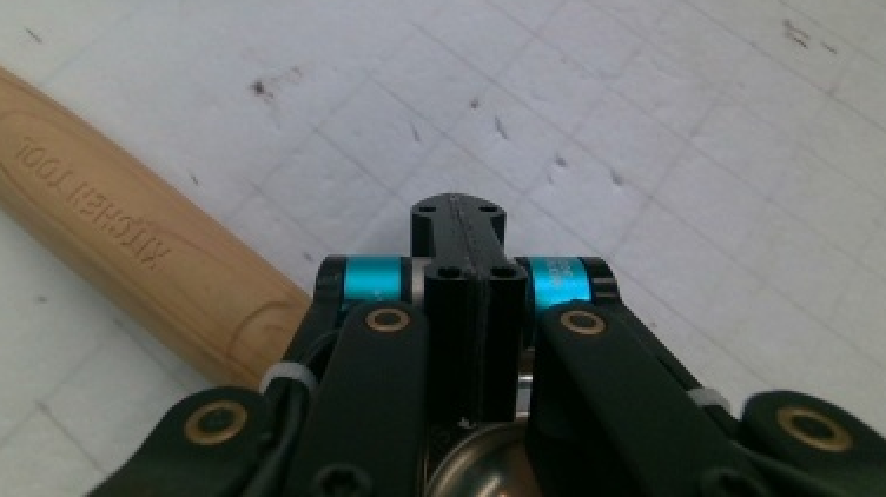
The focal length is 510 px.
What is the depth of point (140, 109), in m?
0.12
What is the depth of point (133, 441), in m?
0.10
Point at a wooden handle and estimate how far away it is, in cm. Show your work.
Pixel: (100, 208)
Opposite edges: (48, 246), (123, 152)
Apparent size = √((123 - 48)² + (246 - 152)²) = 120 px
Real size ≈ 2.4 cm
Distance = focal length · real size / apparent size = 510 · 2.4 / 120 = 10.2 cm
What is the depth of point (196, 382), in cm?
10.2
